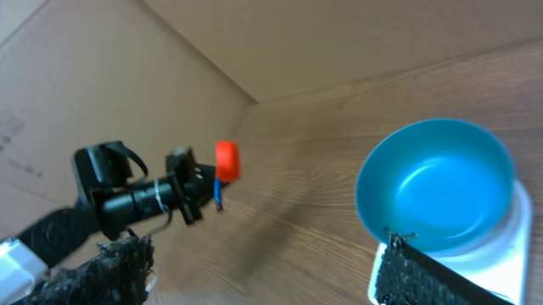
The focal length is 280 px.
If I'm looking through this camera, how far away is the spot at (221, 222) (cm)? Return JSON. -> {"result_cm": 78.1}
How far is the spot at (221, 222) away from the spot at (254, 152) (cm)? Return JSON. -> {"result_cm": 23.0}
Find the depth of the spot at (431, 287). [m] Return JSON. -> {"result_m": 0.069}
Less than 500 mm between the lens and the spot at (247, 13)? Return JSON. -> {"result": false}
